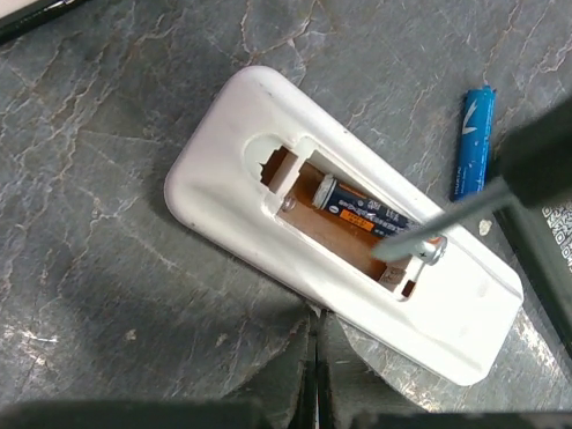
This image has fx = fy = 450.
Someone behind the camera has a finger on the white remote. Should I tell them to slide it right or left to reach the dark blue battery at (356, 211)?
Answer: right
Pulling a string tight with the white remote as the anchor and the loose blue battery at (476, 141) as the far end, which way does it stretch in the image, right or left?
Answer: right
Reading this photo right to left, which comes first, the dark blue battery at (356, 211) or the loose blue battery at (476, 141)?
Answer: the loose blue battery
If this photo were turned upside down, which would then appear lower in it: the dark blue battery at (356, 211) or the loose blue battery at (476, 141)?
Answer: the loose blue battery
